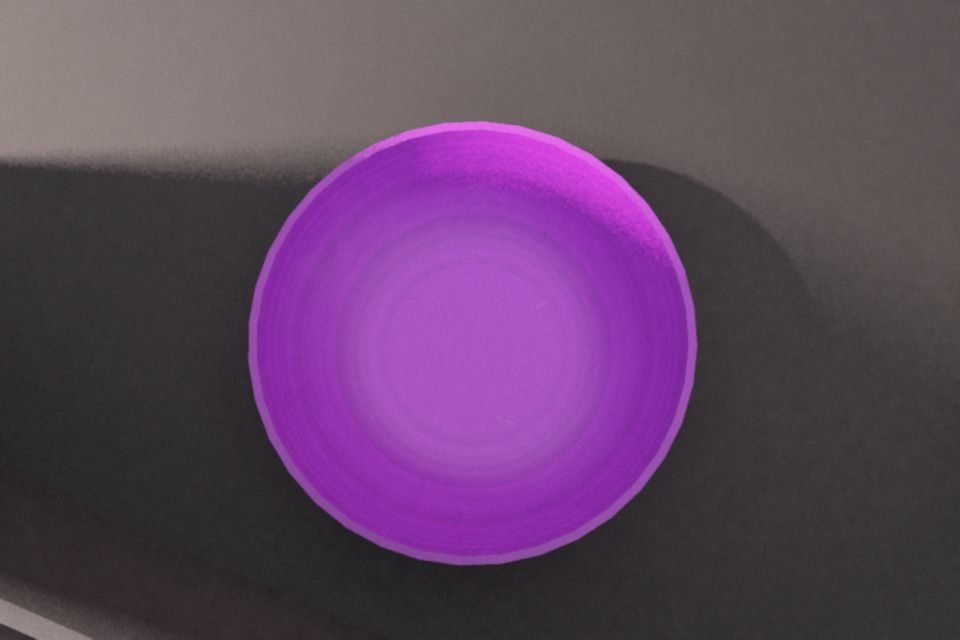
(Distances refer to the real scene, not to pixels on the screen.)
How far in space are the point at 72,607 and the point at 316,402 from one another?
15.1 centimetres

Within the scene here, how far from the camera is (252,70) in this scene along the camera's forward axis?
43.5 cm

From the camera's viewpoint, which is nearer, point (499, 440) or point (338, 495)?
point (338, 495)

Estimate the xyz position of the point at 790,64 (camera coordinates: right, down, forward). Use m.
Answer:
(0.130, -0.107, 0.434)

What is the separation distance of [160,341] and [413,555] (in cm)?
14.0

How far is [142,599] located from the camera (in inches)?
11.40

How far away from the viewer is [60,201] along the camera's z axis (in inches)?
16.78

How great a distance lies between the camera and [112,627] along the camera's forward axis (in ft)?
0.813

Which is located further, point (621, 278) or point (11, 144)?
point (11, 144)

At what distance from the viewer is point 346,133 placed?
0.430m

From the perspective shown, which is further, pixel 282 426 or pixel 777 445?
pixel 777 445

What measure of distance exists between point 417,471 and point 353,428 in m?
0.030

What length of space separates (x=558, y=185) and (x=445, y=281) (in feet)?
0.195

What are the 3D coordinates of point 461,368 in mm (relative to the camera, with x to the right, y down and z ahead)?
(-7, 19, 408)

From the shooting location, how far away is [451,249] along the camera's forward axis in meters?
0.416

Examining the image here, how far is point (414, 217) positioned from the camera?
0.410 m

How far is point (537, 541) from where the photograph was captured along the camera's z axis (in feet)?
1.193
